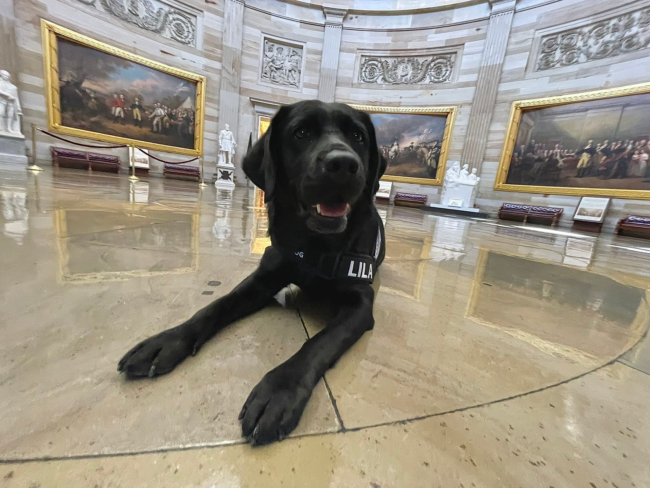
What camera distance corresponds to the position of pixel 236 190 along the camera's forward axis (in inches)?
430

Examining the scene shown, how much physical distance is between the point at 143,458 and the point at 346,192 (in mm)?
1008

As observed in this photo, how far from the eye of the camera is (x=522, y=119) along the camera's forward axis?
11.4 m

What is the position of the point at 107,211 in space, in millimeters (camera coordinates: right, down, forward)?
(-2322, -347, 3012)

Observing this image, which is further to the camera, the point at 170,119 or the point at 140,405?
the point at 170,119

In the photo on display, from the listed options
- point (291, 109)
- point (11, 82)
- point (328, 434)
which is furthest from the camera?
point (11, 82)

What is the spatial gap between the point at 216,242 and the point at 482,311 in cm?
192

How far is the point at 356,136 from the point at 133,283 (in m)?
1.33

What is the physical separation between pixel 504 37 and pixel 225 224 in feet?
48.2

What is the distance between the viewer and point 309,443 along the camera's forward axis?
0.63 meters

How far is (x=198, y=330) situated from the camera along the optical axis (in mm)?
934

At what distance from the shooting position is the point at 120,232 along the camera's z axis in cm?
221

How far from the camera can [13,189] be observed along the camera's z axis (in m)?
3.71

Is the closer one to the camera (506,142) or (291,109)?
(291,109)

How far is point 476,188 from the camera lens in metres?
12.2

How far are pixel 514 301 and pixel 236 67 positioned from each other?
15.0 m

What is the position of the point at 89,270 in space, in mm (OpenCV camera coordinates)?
(-1172, 130, 1407)

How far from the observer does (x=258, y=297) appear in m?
1.23

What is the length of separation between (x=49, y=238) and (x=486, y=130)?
46.5 ft

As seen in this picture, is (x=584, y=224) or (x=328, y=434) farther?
(x=584, y=224)

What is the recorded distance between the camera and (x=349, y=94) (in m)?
14.3

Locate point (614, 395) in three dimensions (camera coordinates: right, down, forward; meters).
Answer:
(0.89, 0.47, 0.87)

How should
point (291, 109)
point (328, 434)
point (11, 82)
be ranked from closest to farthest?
point (328, 434)
point (291, 109)
point (11, 82)
